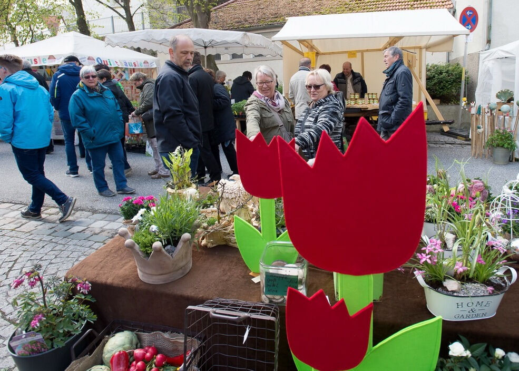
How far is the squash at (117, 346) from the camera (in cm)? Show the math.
Edges: (102, 359), (137, 335)
Actual span ≈ 20.4 cm
Span in the image = sqrt((137 - 102)^2 + (359 - 335)^2) = 42 px
Focal length ≈ 390 px
Depth = focal length * actual span / span in the image = 390 * 20.4 / 42 = 189.4 cm
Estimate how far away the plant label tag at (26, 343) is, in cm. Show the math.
Edges: (10, 346), (44, 341)
Actual span ≈ 16.5 cm
Span in the image = sqrt((44 - 10)^2 + (346 - 341)^2) = 34 px
Depth = focal length * actual span / span in the image = 390 * 16.5 / 34 = 189.3 cm
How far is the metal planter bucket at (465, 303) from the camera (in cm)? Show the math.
Edges: (416, 280), (517, 273)
Actual span ≈ 38.8 cm
Span in the image = sqrt((517 - 416)^2 + (280 - 273)^2) = 101 px
Depth = focal length * actual span / span in the image = 390 * 38.8 / 101 = 149.8 cm
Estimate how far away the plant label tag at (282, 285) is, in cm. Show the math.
Edges: (264, 284), (298, 284)
Actual span ≈ 14.8 cm
Span in the image = 298 - 264 = 34 px
Depth = focal length * actual span / span in the image = 390 * 14.8 / 34 = 169.8 cm
